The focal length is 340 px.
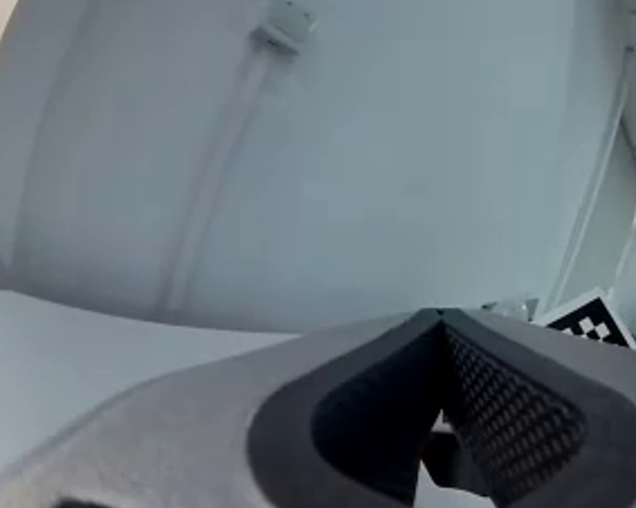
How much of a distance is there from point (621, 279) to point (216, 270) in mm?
4569

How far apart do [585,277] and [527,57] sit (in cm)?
250.2

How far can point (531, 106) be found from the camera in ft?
2.88

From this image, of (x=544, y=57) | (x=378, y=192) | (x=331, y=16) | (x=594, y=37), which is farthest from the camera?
(x=594, y=37)

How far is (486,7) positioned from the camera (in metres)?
0.63

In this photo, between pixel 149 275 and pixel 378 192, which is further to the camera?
pixel 378 192

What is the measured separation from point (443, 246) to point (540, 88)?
2.117ft

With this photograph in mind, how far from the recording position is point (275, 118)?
1.855 ft

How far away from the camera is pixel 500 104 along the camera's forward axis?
0.80 m

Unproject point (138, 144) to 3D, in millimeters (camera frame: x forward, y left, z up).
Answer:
(490, 270, 142)

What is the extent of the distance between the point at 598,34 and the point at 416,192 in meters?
1.25

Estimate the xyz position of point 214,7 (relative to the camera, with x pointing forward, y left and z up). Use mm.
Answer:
(437, 180, 346)

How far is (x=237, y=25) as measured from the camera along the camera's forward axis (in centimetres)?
46.4

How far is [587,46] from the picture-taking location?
91.1 cm

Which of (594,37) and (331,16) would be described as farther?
(594,37)

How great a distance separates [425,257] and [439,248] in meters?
0.05

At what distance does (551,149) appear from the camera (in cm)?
105.2

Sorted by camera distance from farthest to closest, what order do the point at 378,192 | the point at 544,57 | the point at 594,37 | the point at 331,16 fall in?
the point at 594,37
the point at 544,57
the point at 378,192
the point at 331,16

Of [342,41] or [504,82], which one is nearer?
[342,41]

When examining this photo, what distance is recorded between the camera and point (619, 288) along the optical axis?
321.0 centimetres

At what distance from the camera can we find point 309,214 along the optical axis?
26.89 inches

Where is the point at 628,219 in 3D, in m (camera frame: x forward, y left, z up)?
(2.694, -3.277, 0.157)

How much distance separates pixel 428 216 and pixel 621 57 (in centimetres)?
161.7
